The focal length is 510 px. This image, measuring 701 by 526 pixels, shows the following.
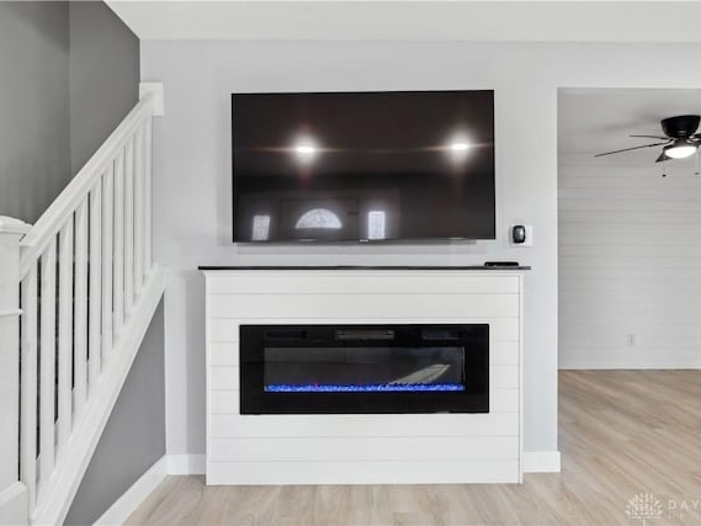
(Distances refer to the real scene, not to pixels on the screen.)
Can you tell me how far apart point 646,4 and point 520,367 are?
1.84 metres

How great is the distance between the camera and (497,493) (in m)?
2.46

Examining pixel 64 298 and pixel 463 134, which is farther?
pixel 463 134

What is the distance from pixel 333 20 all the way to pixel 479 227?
1280 mm

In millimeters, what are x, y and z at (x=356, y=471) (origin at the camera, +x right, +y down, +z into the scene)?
(32, 1051, 2579)

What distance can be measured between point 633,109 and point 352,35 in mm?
2404

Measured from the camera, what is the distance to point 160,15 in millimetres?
2513

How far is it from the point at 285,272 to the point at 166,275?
2.25 feet

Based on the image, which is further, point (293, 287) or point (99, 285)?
point (293, 287)

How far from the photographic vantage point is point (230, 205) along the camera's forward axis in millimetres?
2794

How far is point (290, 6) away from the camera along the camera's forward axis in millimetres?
2414

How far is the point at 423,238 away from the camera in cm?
267

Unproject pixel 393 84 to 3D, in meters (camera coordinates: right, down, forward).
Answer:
(0.24, -0.97, 2.77)

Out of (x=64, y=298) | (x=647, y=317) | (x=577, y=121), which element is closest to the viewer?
(x=64, y=298)

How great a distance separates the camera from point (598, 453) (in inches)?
116

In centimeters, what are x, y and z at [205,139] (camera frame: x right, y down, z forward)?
(-79, -67, 279)

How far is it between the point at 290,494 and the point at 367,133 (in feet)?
6.09

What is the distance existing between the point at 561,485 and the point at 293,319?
5.22 ft

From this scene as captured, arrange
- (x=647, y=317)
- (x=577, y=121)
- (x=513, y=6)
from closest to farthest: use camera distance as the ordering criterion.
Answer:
(x=513, y=6) → (x=577, y=121) → (x=647, y=317)

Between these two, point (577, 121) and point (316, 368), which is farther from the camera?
point (577, 121)

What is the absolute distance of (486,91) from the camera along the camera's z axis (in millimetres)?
2650

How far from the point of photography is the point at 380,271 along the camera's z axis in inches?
101

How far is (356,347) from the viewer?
103 inches
